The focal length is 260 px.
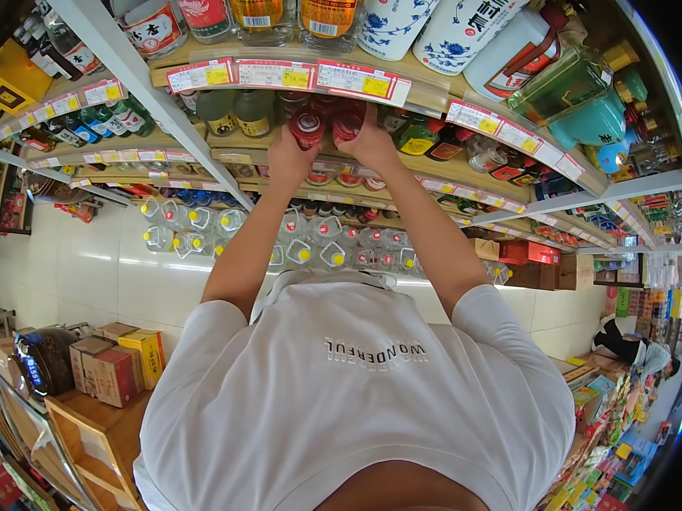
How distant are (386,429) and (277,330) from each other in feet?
0.516

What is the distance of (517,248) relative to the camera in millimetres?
1270

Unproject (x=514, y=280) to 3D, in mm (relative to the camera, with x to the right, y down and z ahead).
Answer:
(1352, 189, 1711)

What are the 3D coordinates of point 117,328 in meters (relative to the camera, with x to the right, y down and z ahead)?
(-1.411, 0.470, 1.167)

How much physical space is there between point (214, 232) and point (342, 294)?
3.610 feet

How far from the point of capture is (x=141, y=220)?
142.2 centimetres

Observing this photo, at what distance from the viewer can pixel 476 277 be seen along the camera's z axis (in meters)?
0.370

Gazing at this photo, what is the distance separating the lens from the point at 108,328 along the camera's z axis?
1.125 meters

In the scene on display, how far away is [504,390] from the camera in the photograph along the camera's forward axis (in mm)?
185

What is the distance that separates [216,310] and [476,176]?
65.5 centimetres

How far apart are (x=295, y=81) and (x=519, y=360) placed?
1.316ft

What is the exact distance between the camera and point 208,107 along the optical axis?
0.395 metres

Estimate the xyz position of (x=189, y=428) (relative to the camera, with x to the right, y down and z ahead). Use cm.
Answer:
(-11.6, 13.7, 14.7)

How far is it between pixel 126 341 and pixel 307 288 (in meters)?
1.492

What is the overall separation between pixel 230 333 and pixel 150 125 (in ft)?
1.843

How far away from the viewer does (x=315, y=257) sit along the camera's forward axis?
1408 mm

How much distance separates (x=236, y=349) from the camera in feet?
0.853

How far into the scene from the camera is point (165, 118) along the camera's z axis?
305 mm
